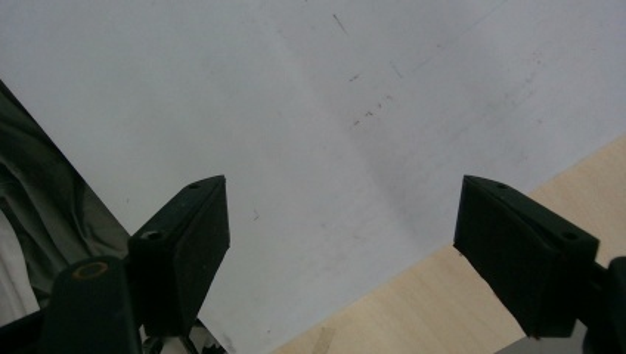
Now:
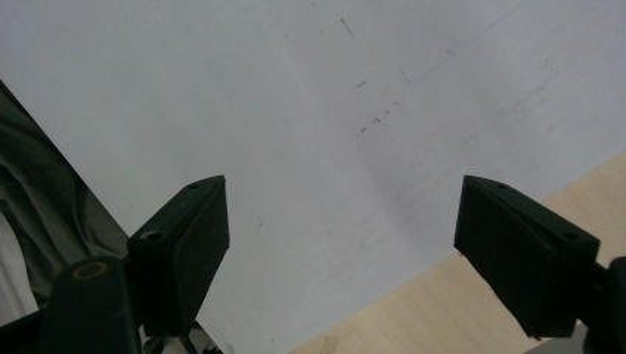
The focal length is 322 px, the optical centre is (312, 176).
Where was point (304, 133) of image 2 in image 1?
[299, 127]
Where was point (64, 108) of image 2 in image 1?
[61, 104]
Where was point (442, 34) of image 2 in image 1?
[432, 29]
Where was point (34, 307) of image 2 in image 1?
[35, 306]
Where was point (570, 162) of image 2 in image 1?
[558, 153]
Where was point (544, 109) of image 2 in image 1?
[532, 102]
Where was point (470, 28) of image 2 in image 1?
[459, 23]
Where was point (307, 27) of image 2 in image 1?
[301, 22]
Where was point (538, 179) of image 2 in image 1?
[527, 170]
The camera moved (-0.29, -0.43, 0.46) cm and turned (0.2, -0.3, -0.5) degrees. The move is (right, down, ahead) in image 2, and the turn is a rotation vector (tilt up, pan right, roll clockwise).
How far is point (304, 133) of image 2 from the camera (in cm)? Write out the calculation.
Same point in image 1: (299, 127)
Lens distortion: small
Corrected for the turn = (299, 127) rotated by (-0.2, 0.3, 0.5) degrees = (301, 128)
Shift in y = 128 - 133 = -5 px, too small to triangulate
Depth by eye ~ 23.7 cm
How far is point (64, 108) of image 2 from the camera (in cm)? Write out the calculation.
Same point in image 1: (61, 104)
Lens distortion: small
Corrected for the turn = (61, 104) rotated by (-0.2, 0.3, 0.5) degrees = (65, 103)
Shift in y = 103 - 108 = -5 px, too small to triangulate
Depth by eye ~ 25.2 cm
